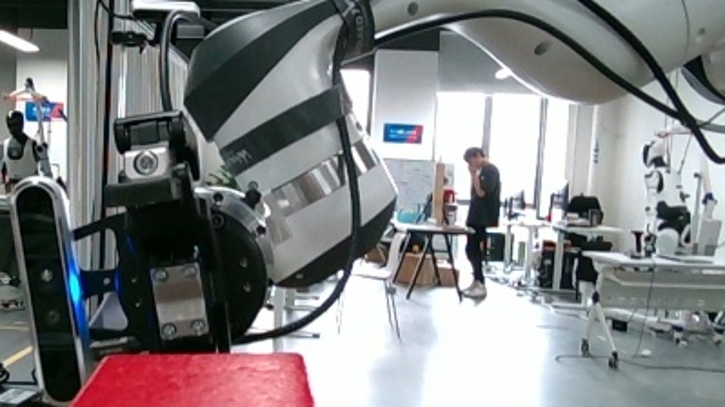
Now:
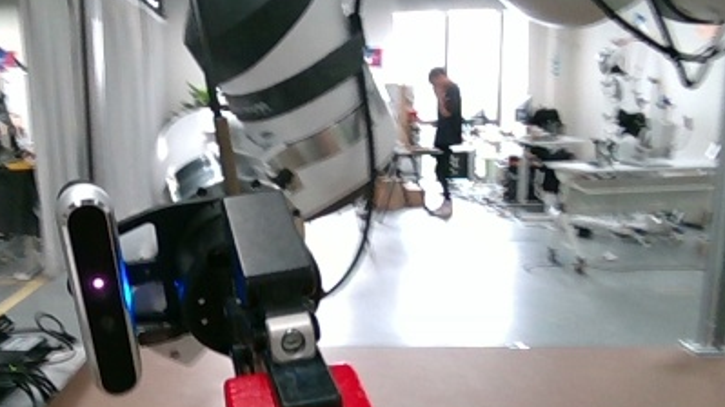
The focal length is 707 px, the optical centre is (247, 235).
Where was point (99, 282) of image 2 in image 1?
moved
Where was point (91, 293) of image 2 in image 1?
moved
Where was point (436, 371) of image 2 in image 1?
out of view
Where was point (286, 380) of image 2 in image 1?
moved
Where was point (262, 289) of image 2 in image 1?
moved
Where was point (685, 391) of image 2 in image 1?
out of view
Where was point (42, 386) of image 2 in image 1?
out of view
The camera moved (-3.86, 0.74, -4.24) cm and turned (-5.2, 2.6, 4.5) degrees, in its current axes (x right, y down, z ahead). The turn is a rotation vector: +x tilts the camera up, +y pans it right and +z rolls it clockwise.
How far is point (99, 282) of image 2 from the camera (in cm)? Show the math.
Same point in image 1: it moved, so can't triangulate
Estimated depth ≈ 33.8 cm
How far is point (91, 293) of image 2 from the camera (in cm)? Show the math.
Same point in image 1: it moved, so can't triangulate
Estimated depth ≈ 33.8 cm
